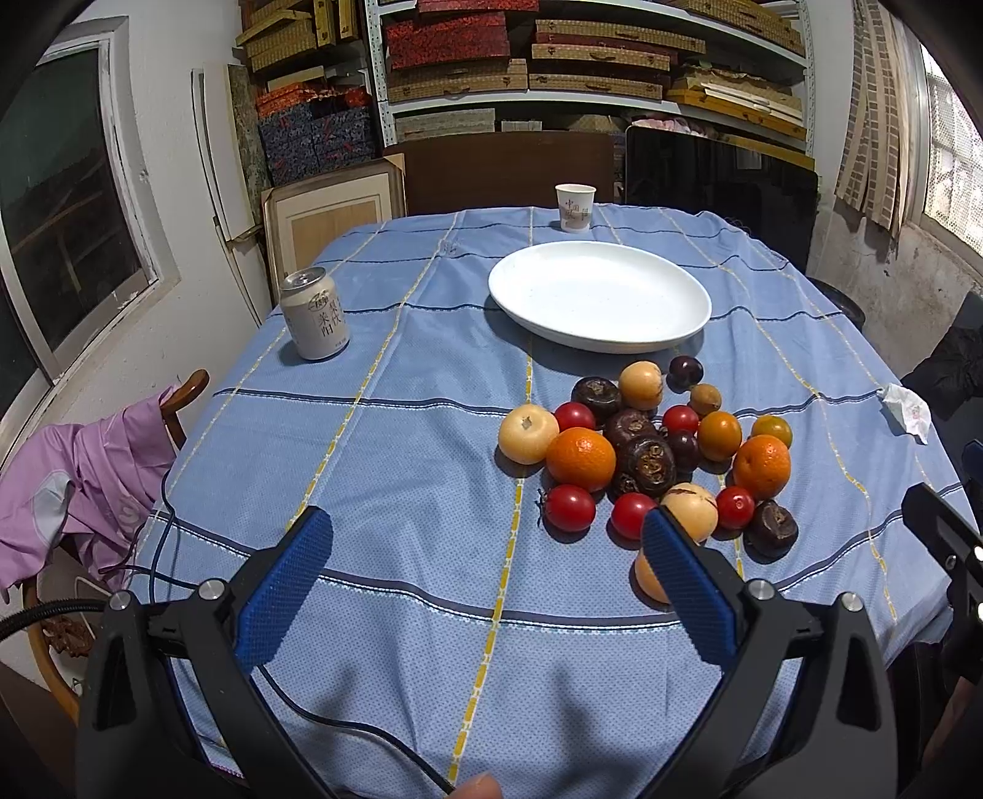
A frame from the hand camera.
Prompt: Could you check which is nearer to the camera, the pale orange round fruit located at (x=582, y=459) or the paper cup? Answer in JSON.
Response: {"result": "pale orange round fruit"}

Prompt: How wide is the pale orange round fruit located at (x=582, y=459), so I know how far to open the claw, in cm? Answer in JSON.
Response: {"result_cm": 4.6}

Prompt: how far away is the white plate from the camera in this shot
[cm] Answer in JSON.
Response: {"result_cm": 43.5}

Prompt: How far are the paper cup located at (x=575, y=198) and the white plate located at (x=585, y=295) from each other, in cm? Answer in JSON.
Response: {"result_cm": 26.8}

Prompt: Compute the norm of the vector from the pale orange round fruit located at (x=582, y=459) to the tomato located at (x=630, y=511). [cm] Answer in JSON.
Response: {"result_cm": 4.5}

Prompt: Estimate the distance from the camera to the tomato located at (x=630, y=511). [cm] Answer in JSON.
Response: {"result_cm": 21.1}

